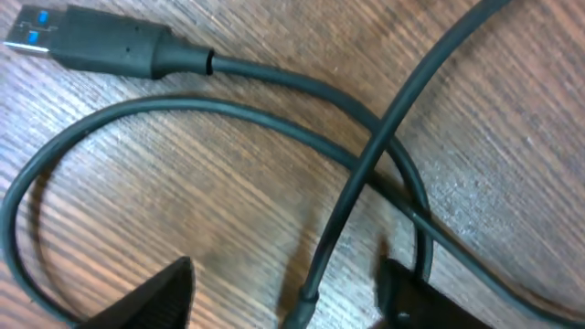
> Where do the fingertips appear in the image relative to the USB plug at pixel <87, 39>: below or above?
below
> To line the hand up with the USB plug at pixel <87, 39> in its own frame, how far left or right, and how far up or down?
left by 51 millimeters, up by 69 millimeters
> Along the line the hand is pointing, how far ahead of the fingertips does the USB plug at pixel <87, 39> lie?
8 millimeters
